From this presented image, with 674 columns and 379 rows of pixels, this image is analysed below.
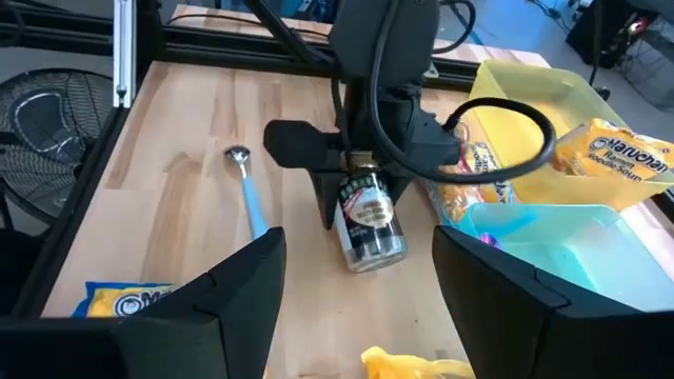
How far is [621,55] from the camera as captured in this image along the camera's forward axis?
9.380ft

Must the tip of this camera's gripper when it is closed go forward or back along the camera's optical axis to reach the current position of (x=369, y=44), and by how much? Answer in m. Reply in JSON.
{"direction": "forward", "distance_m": 0.093}

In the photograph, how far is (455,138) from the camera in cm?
26.5

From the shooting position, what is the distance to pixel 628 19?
266.9cm

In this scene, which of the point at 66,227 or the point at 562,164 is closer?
the point at 66,227

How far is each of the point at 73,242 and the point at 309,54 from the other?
14.95 inches

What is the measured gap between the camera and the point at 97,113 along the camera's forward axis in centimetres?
90.1

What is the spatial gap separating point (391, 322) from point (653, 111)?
334.5cm

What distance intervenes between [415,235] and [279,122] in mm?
195

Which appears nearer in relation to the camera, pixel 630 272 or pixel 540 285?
pixel 540 285

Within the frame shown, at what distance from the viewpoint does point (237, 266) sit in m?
0.076

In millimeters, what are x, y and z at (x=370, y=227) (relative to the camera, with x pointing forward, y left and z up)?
(290, -30, -35)

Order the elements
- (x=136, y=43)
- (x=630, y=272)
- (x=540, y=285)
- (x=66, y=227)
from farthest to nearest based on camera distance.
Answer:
(x=136, y=43), (x=630, y=272), (x=66, y=227), (x=540, y=285)

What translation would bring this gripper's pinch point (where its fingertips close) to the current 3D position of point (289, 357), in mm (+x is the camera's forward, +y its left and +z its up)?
(166, 47, -119)

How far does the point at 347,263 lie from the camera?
340 mm

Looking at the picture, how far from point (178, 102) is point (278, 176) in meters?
0.177

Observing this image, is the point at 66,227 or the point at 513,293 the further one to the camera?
the point at 66,227

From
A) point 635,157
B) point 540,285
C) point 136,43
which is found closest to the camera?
point 540,285

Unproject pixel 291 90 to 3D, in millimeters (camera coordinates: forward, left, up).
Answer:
(511, 65, 144)

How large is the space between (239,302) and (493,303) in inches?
2.11

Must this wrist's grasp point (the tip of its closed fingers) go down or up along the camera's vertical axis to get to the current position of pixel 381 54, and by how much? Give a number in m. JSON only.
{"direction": "up", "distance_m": 0.097}

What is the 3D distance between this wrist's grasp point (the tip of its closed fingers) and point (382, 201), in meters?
0.178

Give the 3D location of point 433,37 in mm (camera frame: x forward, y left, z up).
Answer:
(199, -57, 87)

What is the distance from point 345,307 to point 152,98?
358 mm

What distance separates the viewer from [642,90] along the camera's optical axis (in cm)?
277.8

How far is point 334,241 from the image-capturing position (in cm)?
35.4

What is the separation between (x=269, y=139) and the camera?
288 mm
